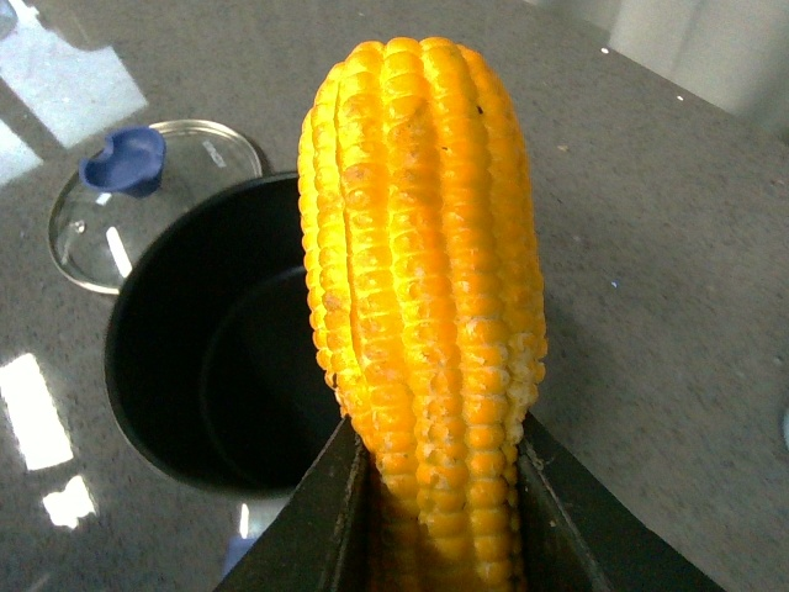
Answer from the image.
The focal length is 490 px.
1. Turning the camera which way, right or left, would succeed in moving the lid toward the centre of the frame?
Left.
2. Which horizontal direction in the camera image points from the corn toward the lid: right or left?
Left.
